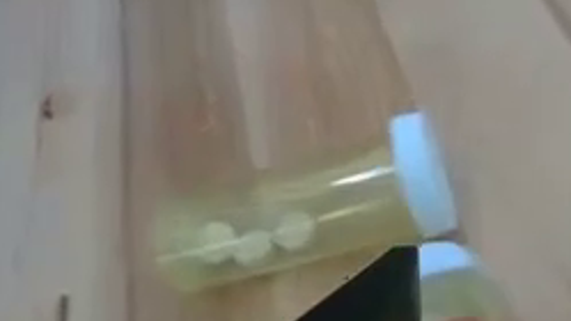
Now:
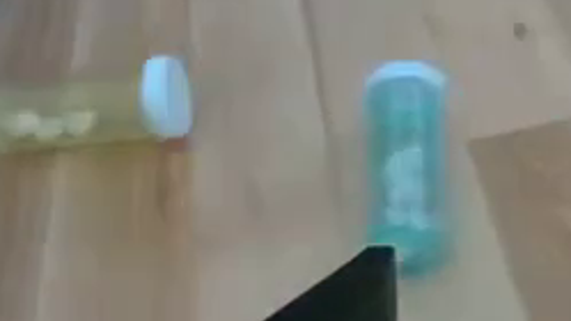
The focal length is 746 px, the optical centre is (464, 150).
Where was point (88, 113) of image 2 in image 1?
[303, 217]
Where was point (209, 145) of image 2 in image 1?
[495, 236]
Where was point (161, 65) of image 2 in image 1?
[413, 129]
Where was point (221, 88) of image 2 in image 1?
[474, 141]
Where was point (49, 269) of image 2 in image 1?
out of view
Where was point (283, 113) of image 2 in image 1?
out of view
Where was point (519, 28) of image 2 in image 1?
out of view
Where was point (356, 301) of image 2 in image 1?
on the gripper
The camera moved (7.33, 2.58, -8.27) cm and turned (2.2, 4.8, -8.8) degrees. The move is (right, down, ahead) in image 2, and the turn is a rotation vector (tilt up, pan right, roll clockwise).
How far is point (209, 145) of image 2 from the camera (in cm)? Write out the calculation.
Match in image 1: (495, 236)
Lens distortion: small
Corrected for the turn = (495, 236) rotated by (-2.2, -4.8, 8.8) degrees = (417, 264)
Shift in x = 417 - 209 = 208 px
Pixels from centre = 417 - 464 = -47 px
Depth = (focal length * move right - pixels from centre * move ahead) / shift = (746 * 7.33 - (-47) * (-8.27)) / 208 = (5468.18 - 388.69) / 208 = 5079.49 / 208 = 24.4 cm
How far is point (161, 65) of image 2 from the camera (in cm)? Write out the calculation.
Match in image 1: (413, 129)
Lens distortion: small
Corrected for the turn = (413, 129) rotated by (-2.2, -4.8, 8.8) degrees = (352, 145)
Shift in x = 352 - 161 = 191 px
Pixels from centre = 352 - 464 = -112 px
Depth = (focal length * move right - pixels from centre * move ahead) / shift = (746 * 7.33 - (-112) * (-8.27)) / 191 = (5468.18 - 926.24) / 191 = 4541.94 / 191 = 23.8 cm
